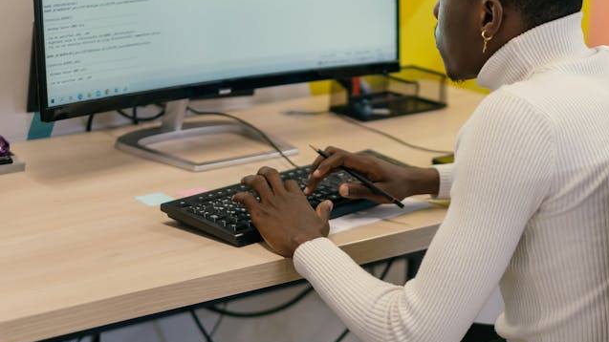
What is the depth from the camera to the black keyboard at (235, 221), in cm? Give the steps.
Edge pixels: (176, 224), (351, 179)
Actual size across the view: about 25.1 cm
Apparent size = sqrt((351 - 176)^2 + (224 - 179)^2) = 181 px
Focal length: about 1300 px
Depth = focal length * actual size / apparent size = 1300 * 25.1 / 181 = 180.3 cm
